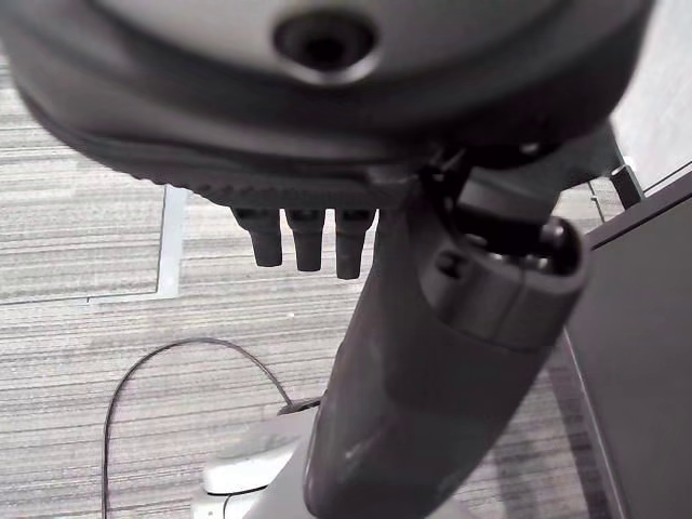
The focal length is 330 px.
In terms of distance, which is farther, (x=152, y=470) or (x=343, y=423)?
(x=152, y=470)

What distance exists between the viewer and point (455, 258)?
0.245ft

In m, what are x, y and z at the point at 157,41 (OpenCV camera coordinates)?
(-0.030, -0.036, 0.051)

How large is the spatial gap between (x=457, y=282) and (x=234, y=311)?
1.957ft

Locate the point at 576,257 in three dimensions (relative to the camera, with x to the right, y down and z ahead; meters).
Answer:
(0.054, -0.003, 0.076)

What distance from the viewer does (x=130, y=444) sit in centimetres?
52.7

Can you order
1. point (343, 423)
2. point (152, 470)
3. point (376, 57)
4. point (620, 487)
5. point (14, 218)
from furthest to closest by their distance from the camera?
point (14, 218) > point (152, 470) > point (620, 487) > point (343, 423) > point (376, 57)

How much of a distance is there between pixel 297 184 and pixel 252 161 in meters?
0.011

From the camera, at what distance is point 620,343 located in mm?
304

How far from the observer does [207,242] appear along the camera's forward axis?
65.5 cm

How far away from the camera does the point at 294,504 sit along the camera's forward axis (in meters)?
0.171

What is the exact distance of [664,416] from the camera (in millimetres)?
269

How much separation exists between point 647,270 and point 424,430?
0.295 meters

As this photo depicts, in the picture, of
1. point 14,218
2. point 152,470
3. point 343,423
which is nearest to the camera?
point 343,423

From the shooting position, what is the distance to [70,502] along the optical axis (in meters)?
0.498

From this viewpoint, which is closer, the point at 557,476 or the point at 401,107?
the point at 401,107

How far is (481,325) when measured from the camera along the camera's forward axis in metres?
0.077

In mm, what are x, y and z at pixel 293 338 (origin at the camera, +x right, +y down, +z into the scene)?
(-102, 128, 614)

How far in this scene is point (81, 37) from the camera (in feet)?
0.164

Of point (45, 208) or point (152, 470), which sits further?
point (45, 208)

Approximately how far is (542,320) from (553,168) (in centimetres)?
3.4

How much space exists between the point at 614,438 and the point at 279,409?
46.3cm

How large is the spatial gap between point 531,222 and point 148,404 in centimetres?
65.0
